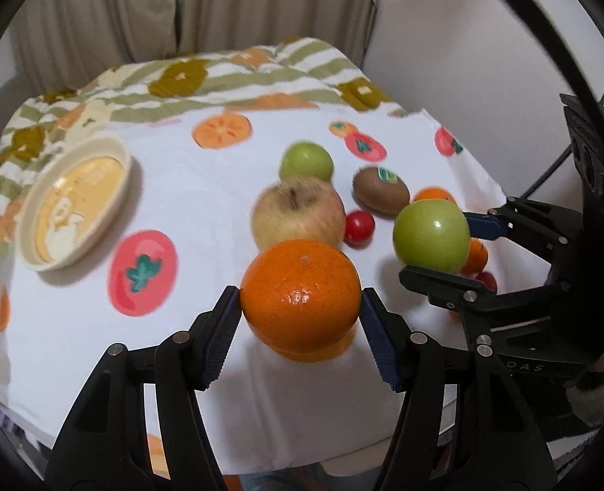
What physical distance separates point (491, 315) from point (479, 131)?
2.651ft

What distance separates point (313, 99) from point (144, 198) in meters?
0.607

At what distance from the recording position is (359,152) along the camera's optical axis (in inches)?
11.34

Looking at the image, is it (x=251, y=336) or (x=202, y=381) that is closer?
(x=202, y=381)

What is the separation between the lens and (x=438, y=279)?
11.8 centimetres

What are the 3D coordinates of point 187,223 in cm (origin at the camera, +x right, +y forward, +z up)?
(-10.8, 20.7, 2.0)

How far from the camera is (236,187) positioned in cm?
23.3

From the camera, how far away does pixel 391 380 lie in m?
0.069

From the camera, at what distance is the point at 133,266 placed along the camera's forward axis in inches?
6.99

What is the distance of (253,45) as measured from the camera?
91.4 centimetres

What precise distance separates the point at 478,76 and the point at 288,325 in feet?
3.006

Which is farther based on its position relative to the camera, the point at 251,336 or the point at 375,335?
the point at 251,336

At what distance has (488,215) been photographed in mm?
136

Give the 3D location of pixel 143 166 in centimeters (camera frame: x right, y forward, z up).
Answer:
(-19.3, 23.3, 9.2)

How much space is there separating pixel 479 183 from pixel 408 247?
0.211 m

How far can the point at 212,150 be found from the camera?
257 millimetres

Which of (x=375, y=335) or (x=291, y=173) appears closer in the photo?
(x=375, y=335)

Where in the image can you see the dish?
[75,201]
